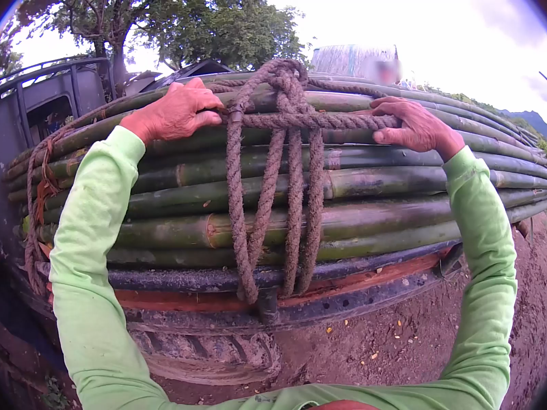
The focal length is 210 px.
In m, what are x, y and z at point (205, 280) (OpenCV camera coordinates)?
(-0.123, 0.136, 0.350)

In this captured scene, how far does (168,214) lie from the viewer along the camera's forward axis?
318mm

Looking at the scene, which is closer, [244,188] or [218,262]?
[244,188]

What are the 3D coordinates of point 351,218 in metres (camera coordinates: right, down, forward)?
(0.117, 0.021, 0.304)

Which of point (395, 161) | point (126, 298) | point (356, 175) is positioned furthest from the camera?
point (126, 298)

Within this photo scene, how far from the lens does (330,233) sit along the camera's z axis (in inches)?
12.16

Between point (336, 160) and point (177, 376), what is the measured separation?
139.1 centimetres

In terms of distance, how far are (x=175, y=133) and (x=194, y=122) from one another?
3.1 centimetres

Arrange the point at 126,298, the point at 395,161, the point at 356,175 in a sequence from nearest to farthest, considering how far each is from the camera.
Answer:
the point at 356,175, the point at 395,161, the point at 126,298

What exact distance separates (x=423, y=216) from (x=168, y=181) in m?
0.463

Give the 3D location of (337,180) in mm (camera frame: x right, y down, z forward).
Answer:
(94, -36, 296)

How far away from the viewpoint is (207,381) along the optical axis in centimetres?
93.2

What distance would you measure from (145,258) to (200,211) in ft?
0.587

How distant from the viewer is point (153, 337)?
546 millimetres

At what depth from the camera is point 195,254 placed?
353 mm

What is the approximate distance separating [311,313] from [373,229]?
0.348 metres

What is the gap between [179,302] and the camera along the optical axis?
0.497 meters

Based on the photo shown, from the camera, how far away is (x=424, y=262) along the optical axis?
55.1 centimetres

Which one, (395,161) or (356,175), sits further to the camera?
(395,161)

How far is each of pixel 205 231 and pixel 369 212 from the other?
256mm

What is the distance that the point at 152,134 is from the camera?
226 millimetres

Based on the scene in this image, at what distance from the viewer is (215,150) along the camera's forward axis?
342 millimetres
